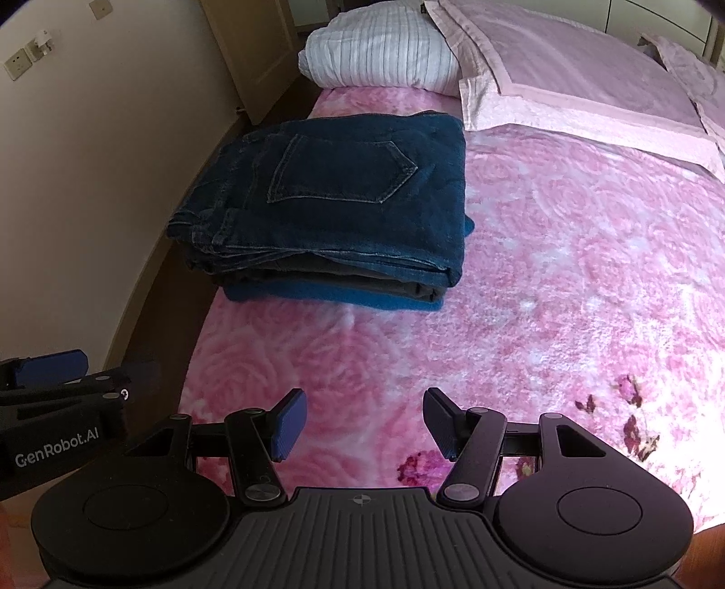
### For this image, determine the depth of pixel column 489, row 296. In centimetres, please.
40

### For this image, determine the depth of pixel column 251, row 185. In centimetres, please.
32

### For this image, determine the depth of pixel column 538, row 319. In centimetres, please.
38

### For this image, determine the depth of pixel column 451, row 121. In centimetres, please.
36

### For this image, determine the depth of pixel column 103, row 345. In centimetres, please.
96

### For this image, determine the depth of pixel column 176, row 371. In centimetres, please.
101

